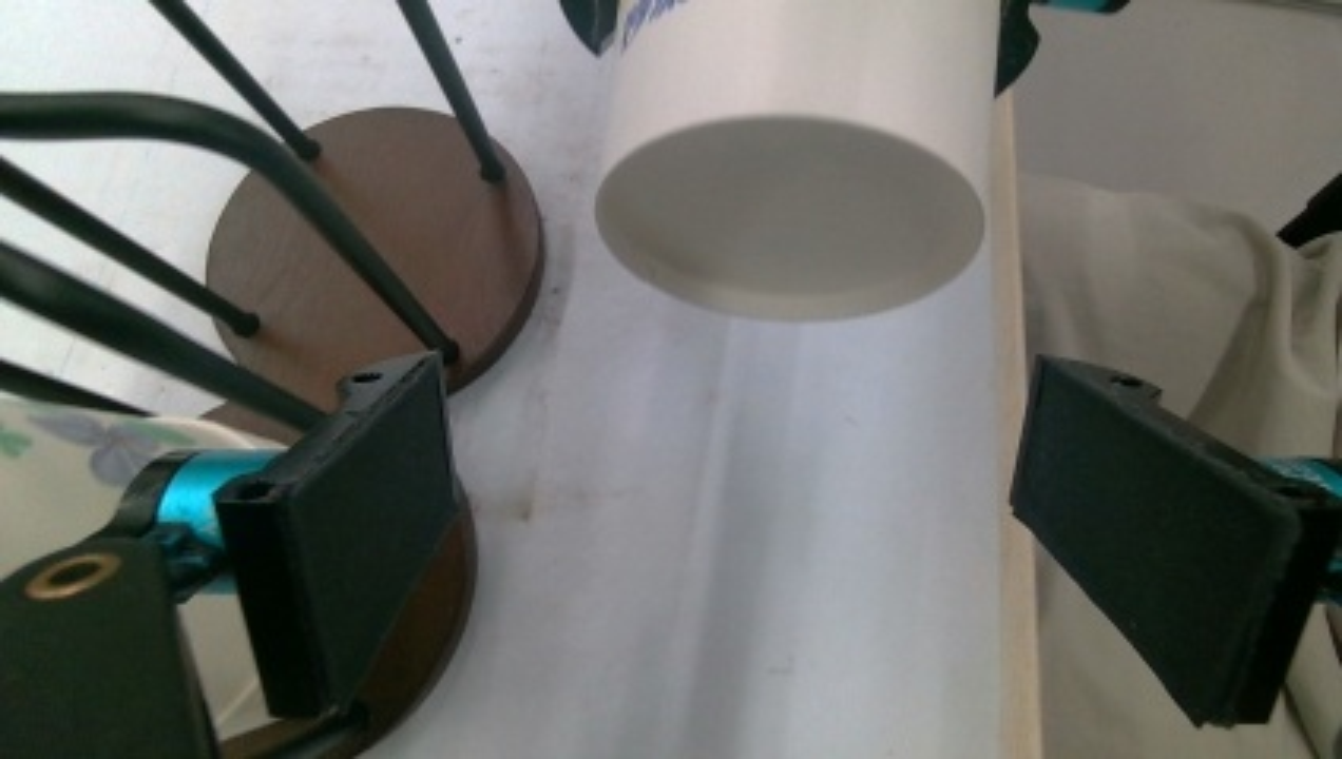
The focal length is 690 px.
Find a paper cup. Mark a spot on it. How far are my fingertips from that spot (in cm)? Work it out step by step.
Where the fingertips would meet: at (733, 418), depth ≈ 11.2 cm
Paper cup: at (796, 178), depth ≈ 8.2 cm
Ahead = object depth − fingertip depth = 8.2 − 11.2 = -3.0 cm
Right of the fingertips ≈ 0.5 cm
Down from the fingertips ≈ -3.0 cm
Straight-line distance = √(ahead² + right² + down²) = √((-3.0)² + 0.5² + (-3.0)²) = 4.3 cm
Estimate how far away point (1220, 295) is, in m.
0.362
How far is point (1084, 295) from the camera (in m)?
0.363
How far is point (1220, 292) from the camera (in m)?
0.363
